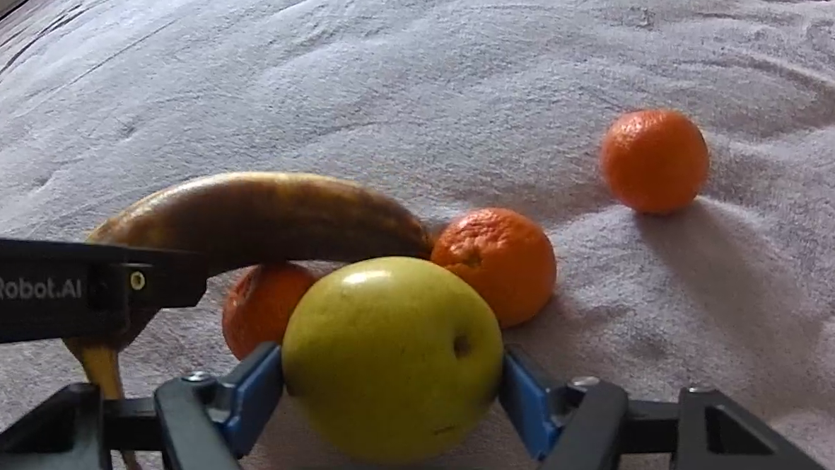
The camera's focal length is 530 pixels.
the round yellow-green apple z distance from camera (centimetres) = 11.3
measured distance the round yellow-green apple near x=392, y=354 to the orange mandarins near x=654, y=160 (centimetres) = 13.6
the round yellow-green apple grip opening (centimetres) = 5.1
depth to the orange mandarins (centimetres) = 18.7
